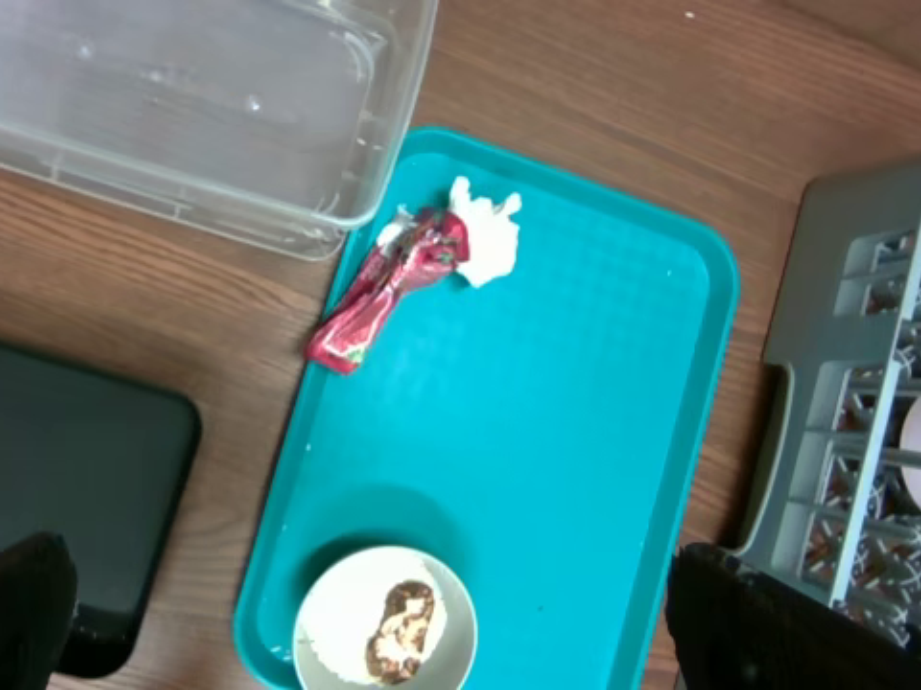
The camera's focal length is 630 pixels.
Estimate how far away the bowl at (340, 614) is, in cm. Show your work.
Real span ≈ 12.0 cm
Edges: (298, 618), (474, 618)
Span in pixels = 474 − 298 = 176 px
Distance from the camera = focal length × real span ÷ span in pixels = 630 × 12.0 ÷ 176 = 43.0 cm
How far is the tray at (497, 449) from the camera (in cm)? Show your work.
Real span ≈ 30.5 cm
Edges: (300, 391), (684, 499)
Span in pixels = √((684 − 300)² + (499 − 391)²) = 399 px
Distance from the camera = focal length × real span ÷ span in pixels = 630 × 30.5 ÷ 399 = 48.2 cm
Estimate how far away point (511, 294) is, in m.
0.47
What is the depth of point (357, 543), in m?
0.45
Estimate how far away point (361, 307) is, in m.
0.42
